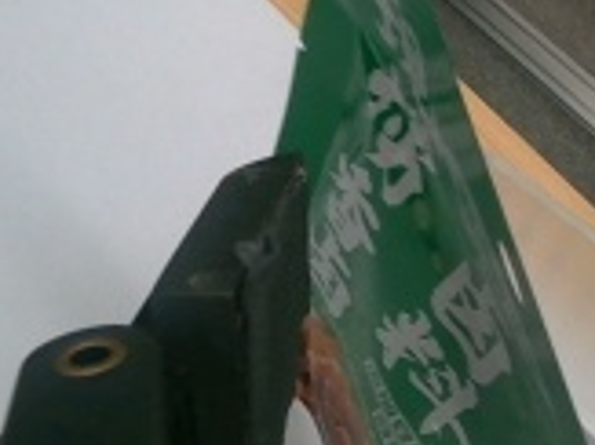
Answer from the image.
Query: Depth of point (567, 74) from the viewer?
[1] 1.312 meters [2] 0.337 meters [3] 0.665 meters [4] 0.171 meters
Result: 1
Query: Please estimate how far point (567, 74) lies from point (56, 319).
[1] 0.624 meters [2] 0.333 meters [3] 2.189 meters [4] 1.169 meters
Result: 4
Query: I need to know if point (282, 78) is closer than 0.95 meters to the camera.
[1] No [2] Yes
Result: 2
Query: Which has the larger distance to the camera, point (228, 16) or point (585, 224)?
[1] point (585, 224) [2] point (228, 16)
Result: 2
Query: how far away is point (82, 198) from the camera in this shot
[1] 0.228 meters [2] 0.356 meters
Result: 2
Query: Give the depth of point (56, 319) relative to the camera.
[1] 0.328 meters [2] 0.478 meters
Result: 1
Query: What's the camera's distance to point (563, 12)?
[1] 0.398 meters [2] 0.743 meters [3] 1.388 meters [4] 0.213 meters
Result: 3
